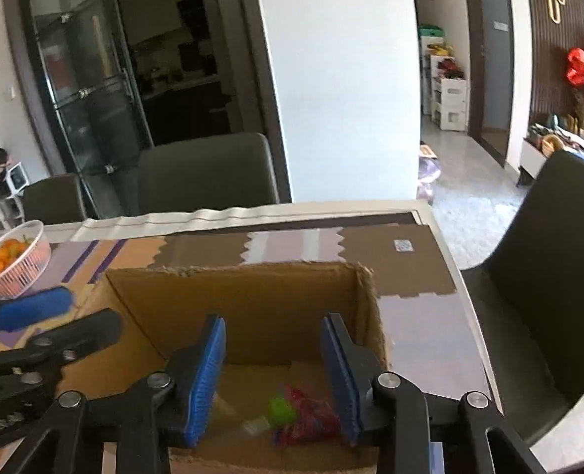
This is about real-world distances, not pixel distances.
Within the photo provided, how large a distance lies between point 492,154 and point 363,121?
81.93 inches

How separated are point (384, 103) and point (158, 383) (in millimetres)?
1301

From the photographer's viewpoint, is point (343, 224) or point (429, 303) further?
point (343, 224)

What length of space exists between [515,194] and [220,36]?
2.250 metres

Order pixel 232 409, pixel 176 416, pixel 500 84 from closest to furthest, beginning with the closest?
pixel 176 416, pixel 232 409, pixel 500 84

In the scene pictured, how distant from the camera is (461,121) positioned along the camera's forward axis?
2909 millimetres

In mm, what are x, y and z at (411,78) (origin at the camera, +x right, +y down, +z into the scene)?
(496, -644, 1067)

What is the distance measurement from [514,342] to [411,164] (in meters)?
0.968

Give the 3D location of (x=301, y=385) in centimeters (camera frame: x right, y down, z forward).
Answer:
(1.1, 14.9, 28.4)

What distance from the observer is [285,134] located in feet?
4.192

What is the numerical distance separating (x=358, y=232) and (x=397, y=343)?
8.91 inches

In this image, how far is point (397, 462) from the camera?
4.8 centimetres

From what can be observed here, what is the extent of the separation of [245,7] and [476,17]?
2.736 m

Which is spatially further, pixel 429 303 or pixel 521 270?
pixel 521 270

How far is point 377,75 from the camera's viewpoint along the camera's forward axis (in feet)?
3.550

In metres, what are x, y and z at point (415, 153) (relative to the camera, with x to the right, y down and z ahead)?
(0.557, -0.371, 1.266)

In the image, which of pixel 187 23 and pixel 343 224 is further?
pixel 187 23

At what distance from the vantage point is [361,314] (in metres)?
0.229

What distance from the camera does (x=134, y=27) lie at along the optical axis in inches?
106.17

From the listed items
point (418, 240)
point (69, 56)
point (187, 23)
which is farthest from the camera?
point (187, 23)

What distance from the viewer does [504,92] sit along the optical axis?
223.5 centimetres

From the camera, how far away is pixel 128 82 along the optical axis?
1.268 meters

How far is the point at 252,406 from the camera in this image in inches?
10.91
